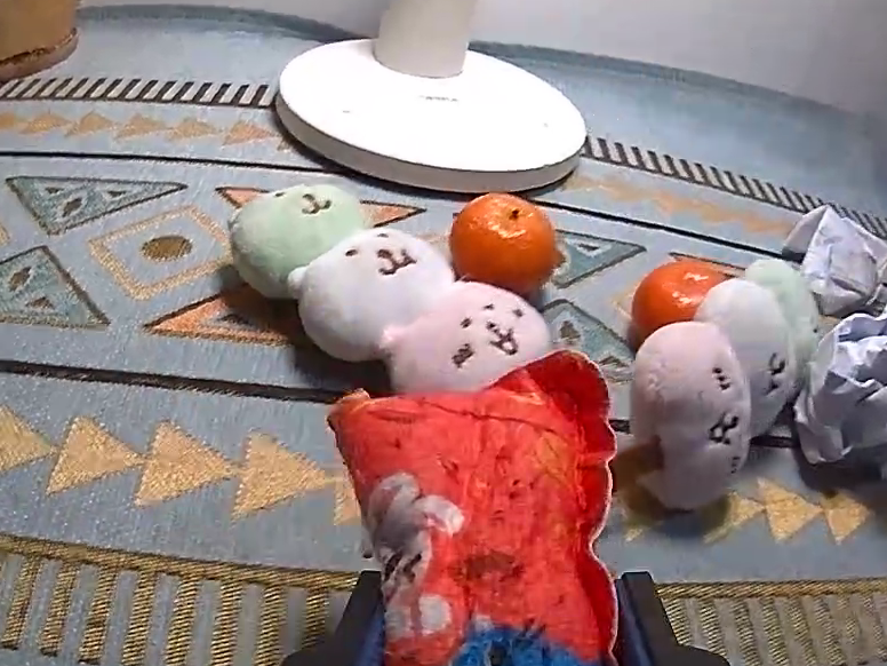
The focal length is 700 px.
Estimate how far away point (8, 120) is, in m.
0.27
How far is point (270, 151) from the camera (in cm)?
29.1
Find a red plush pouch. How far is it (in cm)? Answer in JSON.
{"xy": [495, 562], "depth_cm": 10.9}
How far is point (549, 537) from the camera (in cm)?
11.4
